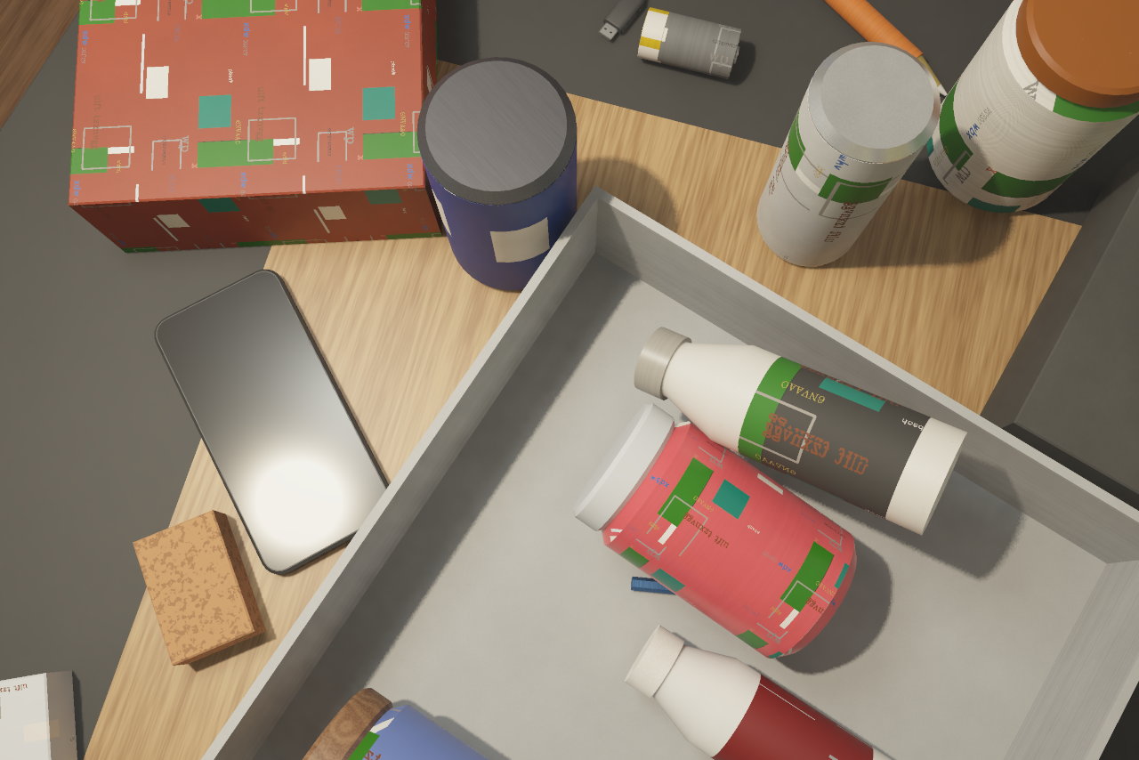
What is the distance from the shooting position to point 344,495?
0.52 m

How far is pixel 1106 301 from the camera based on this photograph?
18.82 inches

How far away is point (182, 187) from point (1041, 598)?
44.7 centimetres

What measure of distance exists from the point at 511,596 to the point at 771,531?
0.14 metres

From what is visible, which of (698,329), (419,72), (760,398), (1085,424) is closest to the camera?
(760,398)

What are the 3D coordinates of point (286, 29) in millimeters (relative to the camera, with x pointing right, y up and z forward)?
(-135, 167, 509)

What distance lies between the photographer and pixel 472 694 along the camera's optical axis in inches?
19.71

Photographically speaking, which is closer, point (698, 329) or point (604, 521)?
point (604, 521)

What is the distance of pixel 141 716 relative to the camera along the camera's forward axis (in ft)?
1.65

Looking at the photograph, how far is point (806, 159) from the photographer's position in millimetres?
450

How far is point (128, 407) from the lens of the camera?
21.09 inches

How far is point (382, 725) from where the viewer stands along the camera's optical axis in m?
0.44

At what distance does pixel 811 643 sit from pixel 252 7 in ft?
1.32

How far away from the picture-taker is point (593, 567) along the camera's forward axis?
513 millimetres

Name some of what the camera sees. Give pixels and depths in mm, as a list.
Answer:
- bottle (806, 424): 427 mm
- can (846, 150): 423 mm

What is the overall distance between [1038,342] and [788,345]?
11.8cm

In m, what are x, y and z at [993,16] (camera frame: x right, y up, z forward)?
(0.231, 0.198, 0.582)

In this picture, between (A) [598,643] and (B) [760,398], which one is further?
(A) [598,643]
